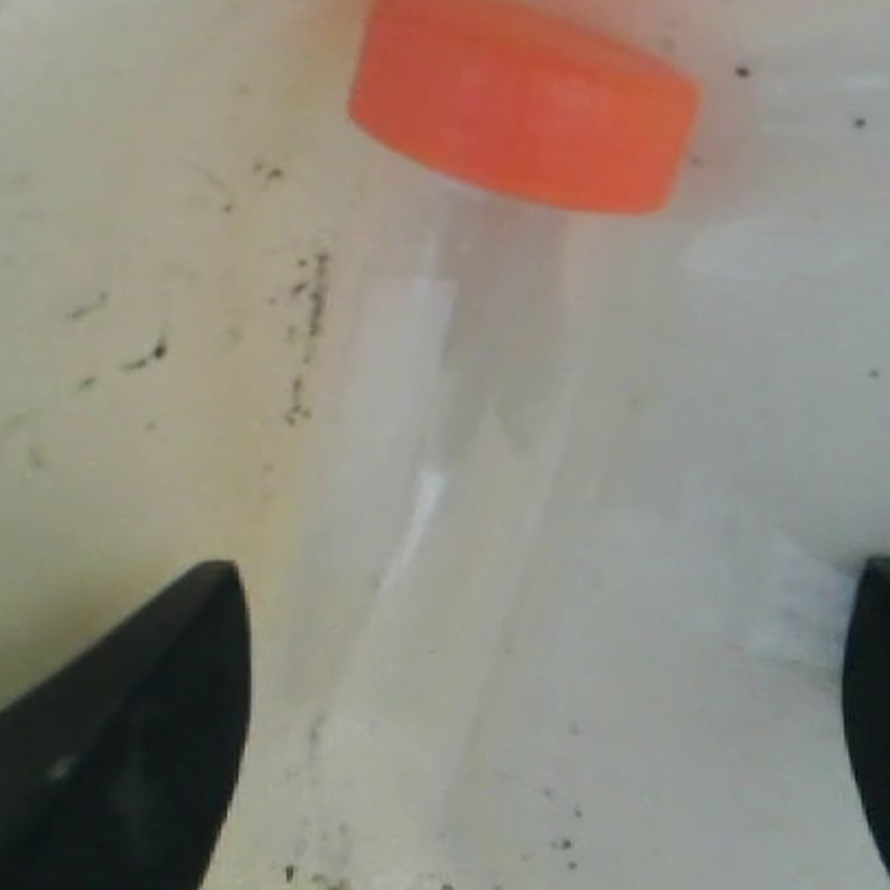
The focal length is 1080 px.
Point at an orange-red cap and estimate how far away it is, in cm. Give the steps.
Location: (523, 97)
Edge pixels: (359, 54), (687, 148)
Apparent size = √((687 - 359)² + (148 - 54)²) = 341 px
True size ≈ 3.3 cm
Depth = focal length × true size / apparent size = 1080 × 3.3 / 341 = 10.5 cm
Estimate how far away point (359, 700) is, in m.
0.147
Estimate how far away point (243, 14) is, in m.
0.103
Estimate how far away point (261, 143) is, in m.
0.125
